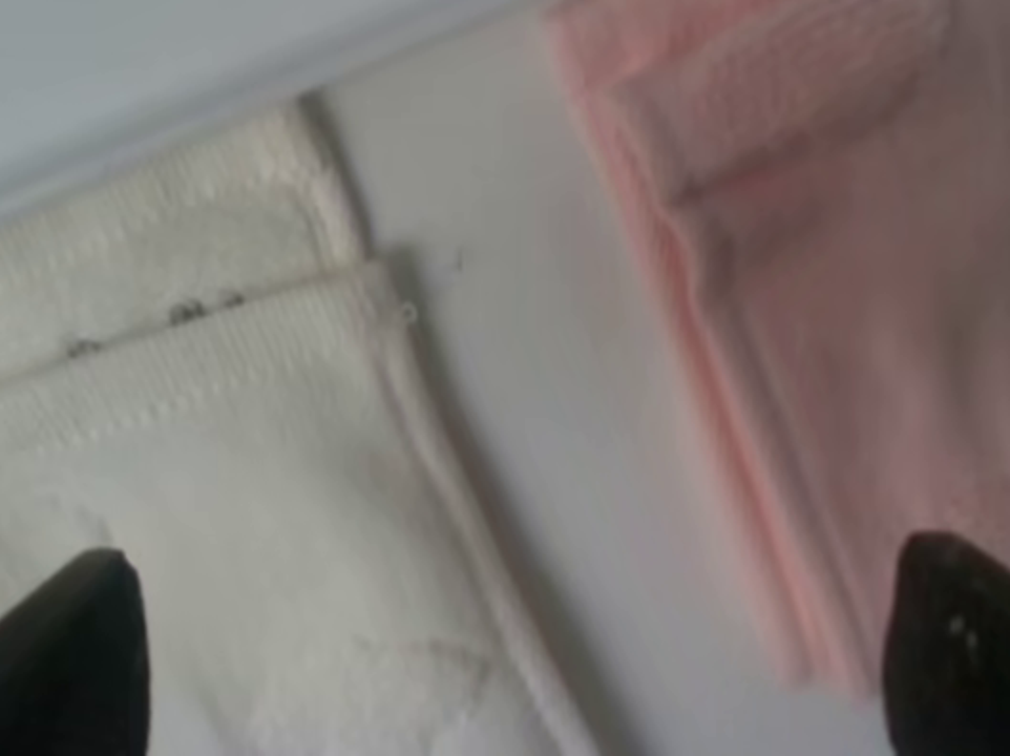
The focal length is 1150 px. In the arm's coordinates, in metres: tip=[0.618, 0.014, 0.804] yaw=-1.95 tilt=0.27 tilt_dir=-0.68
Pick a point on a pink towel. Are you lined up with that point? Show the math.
Pink towel: pixel (863, 319)
Spot straight below the gripper: (463, 446)
Error right in the picture ~ 0.063 m
Error up in the picture ~ 0.018 m
Picture right, in the arm's axes = (cos(yaw), sin(yaw)) = (cos(-1.95), sin(-1.95)) = (-0.370, -0.929)
Picture up, in the arm's axes = (-sin(yaw), cos(yaw)) = (0.929, -0.370)
Move = error right * picture right + error up * picture up = 0.063 * (-0.370, -0.929) + 0.018 * (0.929, -0.370) = (-0.007, -0.065) m
Target = tip + move = (0.618, 0.014) + (-0.007, -0.065) = (0.611, -0.051) m
Distance to move = sqrt((-0.007)**2 + (-0.065)**2) = 0.065 m
Lined up (within 0.02 m)? 0.065 >= 0.02, so no
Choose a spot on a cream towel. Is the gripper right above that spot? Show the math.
Cream towel: pixel (197, 491)
Spot straight below the gripper: (463, 446)
Error right in the picture ~ -0.041 m
Error up in the picture ~ -0.006 m
Picture right, in the arm's axes = (cos(yaw), sin(yaw)) = (cos(-1.95), sin(-1.95)) = (-0.370, -0.929)
Picture up, in the arm's axes = (-sin(yaw), cos(yaw)) = (0.929, -0.370)
Move = error right * picture right + error up * picture up = -0.041 * (-0.370, -0.929) + (-0.006) * (0.929, -0.370) = (0.010, 0.040) m
Target = tip + move = (0.618, 0.014) + (0.010, 0.040) = (0.628, 0.054) m
Distance to move = sqrt(0.010**2 + 0.040**2) = 0.041 m
Lined up (within 0.02 m)? 0.041 >= 0.02, so no
